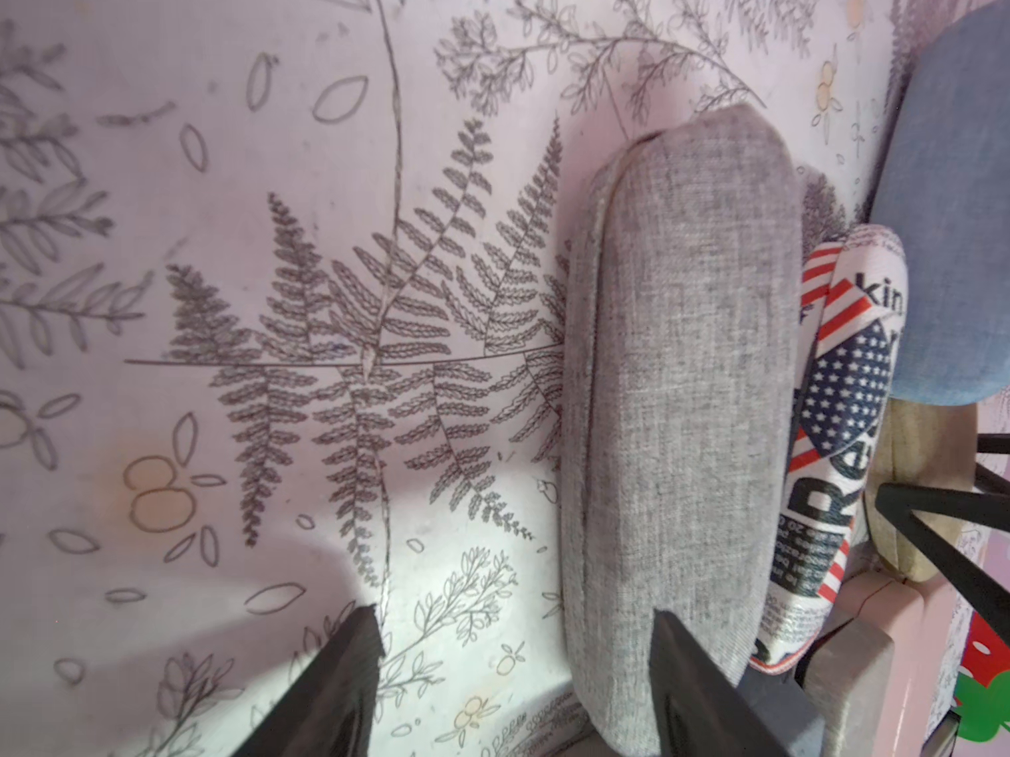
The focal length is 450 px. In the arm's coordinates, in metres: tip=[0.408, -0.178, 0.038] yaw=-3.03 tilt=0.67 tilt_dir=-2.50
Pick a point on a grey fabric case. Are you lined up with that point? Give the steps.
Grey fabric case: at (686, 240)
Going straight down, the gripper lands at: (471, 566)
Offset right in the image ≈ 0.038 m
Offset up in the image ≈ 0.076 m
Image right, in the arm's axes = (cos(yaw), sin(yaw)) = (cos(-3.03), sin(-3.03)) = (-0.994, -0.111)
Image up, in the arm's axes = (-sin(yaw), cos(yaw)) = (0.111, -0.994)
Move = offset right * image right + offset up * image up = 0.038 * (-0.994, -0.111) + 0.076 * (0.111, -0.994) = (-0.029, -0.080) m
Target = tip + move = (0.408, -0.178) + (-0.029, -0.080) = (0.379, -0.258) m
Distance to move = sqrt((-0.029)^2 + (-0.080)^2) = 0.085 m
Lined up (within 0.02 m)? 0.085 >= 0.02, so no
